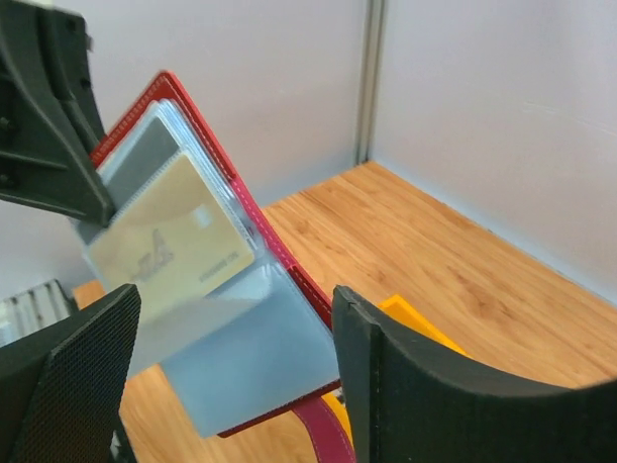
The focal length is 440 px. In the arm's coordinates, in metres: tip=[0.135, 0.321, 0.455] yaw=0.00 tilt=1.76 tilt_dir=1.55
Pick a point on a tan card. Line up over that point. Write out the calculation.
Tan card: pixel (172, 248)
Spot straight below the gripper: (252, 415)
Offset right in the image ≈ -0.031 m
Offset up in the image ≈ 0.045 m
Image right, in the arm's axes = (cos(yaw), sin(yaw)) = (cos(0.00), sin(0.00)) = (1.000, 0.000)
Image up, in the arm's axes = (-sin(yaw), cos(yaw)) = (0.000, 1.000)
Move = offset right × image right + offset up × image up = -0.031 × (1.000, 0.000) + 0.045 × (0.000, 1.000) = (-0.031, 0.045) m
Target = tip + move = (0.135, 0.321) + (-0.031, 0.045) = (0.104, 0.366) m
Distance to move = √((-0.031)² + 0.045²) = 0.055 m
Already lined up (within 0.02 m)? 0.055 ≥ 0.02, so no
